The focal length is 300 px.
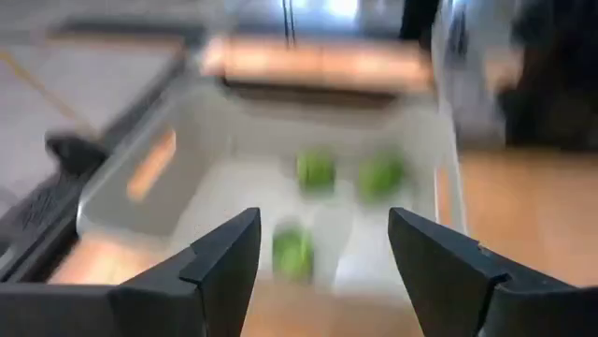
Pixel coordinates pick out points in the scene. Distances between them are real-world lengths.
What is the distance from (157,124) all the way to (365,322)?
0.186m

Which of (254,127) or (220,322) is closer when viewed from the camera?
(220,322)

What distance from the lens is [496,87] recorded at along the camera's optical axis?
27.6 centimetres

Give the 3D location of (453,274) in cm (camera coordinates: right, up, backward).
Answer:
(3.5, -2.3, -6.9)

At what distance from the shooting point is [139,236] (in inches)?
7.45

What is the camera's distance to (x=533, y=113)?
0.251m

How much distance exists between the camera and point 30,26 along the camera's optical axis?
2704mm

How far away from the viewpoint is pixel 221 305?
0.065m

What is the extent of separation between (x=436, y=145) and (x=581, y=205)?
13.7cm

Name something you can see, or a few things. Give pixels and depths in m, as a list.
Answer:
- pale grey bin [140, 173]: 0.197 m

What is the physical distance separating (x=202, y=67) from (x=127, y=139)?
157 millimetres

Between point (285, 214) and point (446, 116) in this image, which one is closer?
point (446, 116)

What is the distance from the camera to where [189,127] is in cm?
23.2

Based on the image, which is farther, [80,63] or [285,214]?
[80,63]

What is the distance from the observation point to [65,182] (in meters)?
0.266

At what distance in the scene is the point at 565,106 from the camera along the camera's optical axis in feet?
0.784

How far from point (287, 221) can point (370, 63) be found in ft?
0.788

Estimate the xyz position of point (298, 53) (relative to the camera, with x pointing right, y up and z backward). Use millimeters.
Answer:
(-4, 158, -406)
